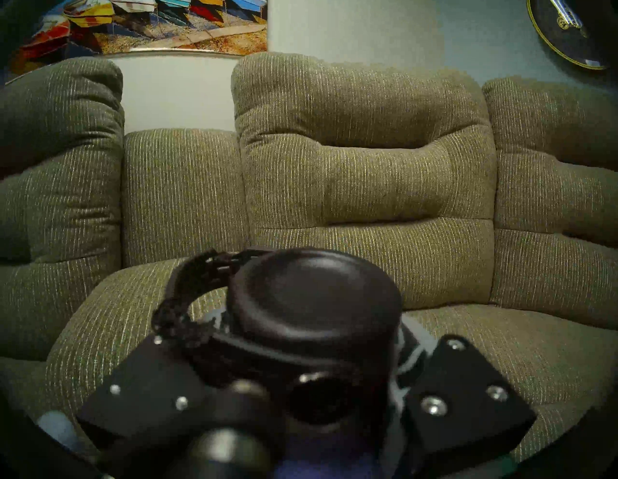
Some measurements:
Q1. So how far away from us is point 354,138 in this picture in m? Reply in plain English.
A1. The distance between the camera and point 354,138 comes out to 0.593 m.

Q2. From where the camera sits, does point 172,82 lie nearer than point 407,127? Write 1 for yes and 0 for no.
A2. 0

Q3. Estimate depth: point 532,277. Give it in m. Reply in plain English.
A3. Seen from the camera, point 532,277 lies at a depth of 0.484 m.

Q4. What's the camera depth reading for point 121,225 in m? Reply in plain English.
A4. The distance between the lens and point 121,225 is 0.484 m.

